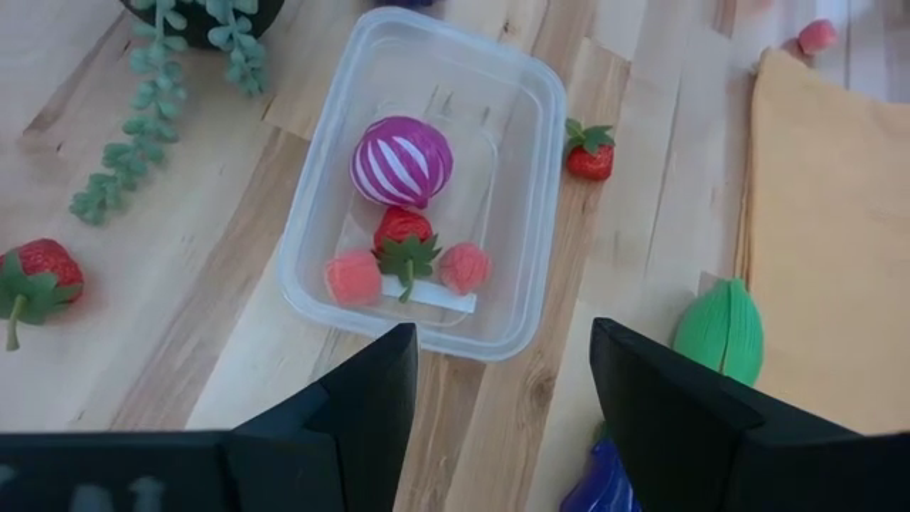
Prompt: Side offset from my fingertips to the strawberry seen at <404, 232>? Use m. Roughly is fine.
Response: Left by 0.04 metres.

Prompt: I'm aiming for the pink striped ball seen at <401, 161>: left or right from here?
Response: Left.

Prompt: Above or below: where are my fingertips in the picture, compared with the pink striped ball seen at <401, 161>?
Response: Below.

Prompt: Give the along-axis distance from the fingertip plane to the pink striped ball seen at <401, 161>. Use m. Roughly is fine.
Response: 0.13 metres.

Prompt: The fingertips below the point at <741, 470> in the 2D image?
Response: No.

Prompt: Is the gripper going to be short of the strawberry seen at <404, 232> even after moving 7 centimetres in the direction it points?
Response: Yes.

